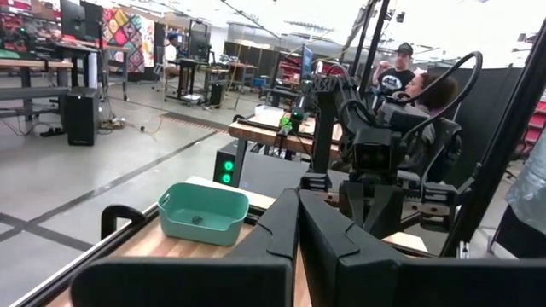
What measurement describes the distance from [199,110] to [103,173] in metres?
3.097

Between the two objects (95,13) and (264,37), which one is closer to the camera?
(95,13)

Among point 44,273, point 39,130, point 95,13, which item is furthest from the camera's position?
point 95,13

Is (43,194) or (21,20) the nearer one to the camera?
(43,194)

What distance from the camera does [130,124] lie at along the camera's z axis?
4135 millimetres

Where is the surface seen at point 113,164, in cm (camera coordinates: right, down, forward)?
(-167.7, 8.8, 286.2)

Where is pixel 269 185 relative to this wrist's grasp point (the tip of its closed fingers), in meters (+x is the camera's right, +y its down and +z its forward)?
(-0.046, 0.172, 1.667)

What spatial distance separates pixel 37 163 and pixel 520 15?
6.132m

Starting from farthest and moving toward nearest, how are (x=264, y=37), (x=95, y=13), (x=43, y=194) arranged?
(x=264, y=37) > (x=95, y=13) > (x=43, y=194)

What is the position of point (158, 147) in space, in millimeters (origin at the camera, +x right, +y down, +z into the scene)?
(-1489, -110, 3523)

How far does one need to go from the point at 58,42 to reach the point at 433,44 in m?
5.473

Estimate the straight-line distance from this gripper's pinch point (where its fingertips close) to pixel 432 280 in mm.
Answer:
75

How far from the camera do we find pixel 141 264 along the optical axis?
35 millimetres

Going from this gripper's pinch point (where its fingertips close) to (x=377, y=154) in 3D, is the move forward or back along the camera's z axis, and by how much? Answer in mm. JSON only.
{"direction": "forward", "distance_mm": 236}

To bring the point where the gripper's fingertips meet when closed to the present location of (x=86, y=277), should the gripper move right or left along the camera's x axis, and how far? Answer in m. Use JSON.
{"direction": "left", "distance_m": 0.033}

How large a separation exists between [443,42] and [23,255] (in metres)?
5.601

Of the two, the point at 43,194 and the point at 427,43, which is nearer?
the point at 43,194

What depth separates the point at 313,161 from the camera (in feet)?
2.314

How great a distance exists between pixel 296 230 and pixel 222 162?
2.297m

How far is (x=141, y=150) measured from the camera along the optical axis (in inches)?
131.22

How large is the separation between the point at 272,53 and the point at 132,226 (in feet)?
16.871

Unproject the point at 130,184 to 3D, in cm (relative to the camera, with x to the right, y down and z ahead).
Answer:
(-132.4, 26.6, 253.1)

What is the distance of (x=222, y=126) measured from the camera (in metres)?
4.824

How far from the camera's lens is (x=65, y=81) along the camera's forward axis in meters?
3.485

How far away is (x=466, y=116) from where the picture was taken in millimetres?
3386

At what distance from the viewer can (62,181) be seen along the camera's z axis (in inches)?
93.19

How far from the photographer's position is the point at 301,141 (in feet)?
5.756
